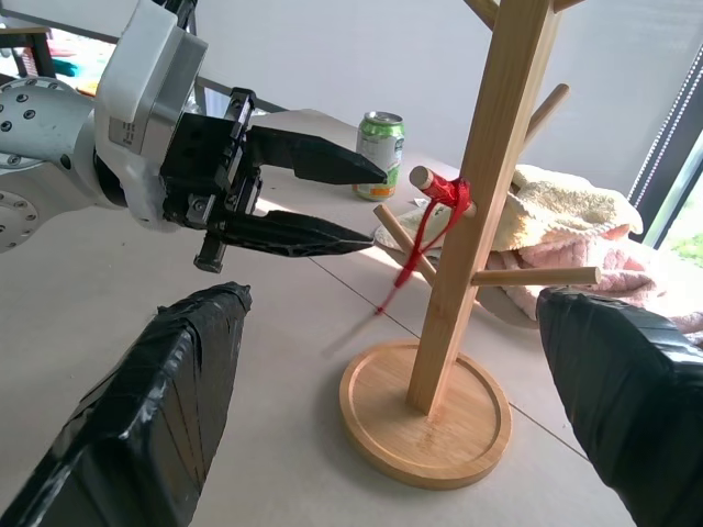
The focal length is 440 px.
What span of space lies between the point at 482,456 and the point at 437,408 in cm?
4.6

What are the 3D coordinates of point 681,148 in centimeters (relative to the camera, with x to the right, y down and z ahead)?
(56.5, -19.3, 71.9)

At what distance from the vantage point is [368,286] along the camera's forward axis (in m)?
0.467

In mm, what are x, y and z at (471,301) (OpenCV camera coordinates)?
(79, 24, 270)

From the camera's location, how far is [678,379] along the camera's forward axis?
0.060 meters

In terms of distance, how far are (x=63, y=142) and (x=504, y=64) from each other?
0.208 meters

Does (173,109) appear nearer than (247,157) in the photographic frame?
Yes

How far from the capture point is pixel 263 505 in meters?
0.265

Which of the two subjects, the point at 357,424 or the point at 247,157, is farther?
the point at 357,424

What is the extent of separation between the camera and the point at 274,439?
0.303 metres

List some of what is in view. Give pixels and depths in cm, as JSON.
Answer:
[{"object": "tall light-wood tree stand", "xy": [475, 209], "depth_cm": 21.7}]

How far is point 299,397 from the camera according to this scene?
335mm

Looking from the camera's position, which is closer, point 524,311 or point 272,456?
point 272,456

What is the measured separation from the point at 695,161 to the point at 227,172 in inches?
33.62

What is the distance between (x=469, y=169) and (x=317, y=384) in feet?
0.702

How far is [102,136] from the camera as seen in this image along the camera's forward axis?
17.1cm

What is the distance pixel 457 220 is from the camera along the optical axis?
221mm

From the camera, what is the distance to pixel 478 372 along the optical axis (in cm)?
35.7
